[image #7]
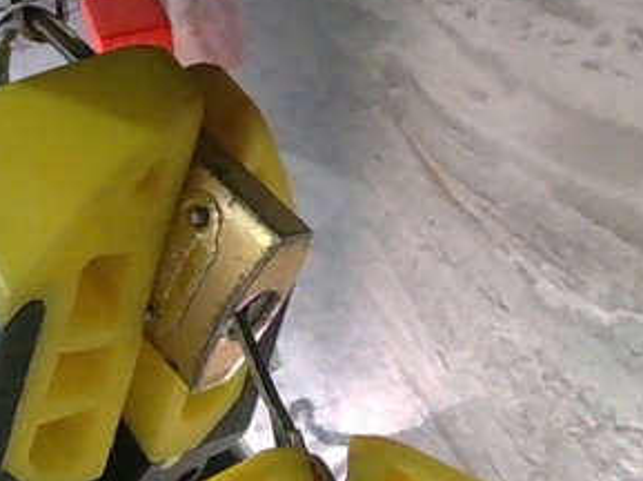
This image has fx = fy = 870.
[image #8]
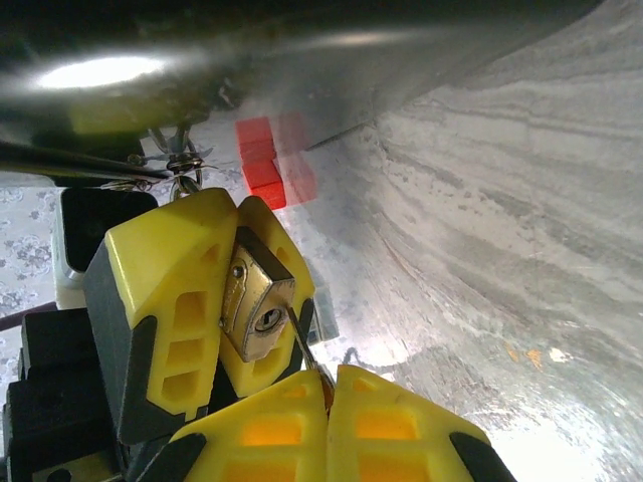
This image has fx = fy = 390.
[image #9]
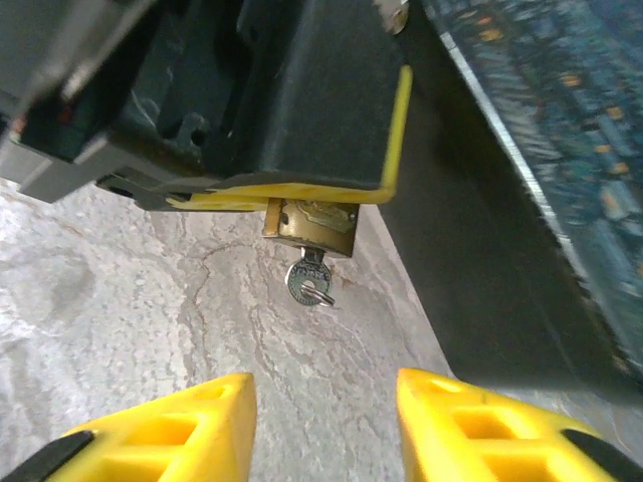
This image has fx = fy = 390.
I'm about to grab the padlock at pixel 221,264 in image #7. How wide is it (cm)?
1.9
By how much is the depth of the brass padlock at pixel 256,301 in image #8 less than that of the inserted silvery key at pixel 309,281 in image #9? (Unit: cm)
2.0
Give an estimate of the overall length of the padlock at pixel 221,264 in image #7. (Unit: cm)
3.2
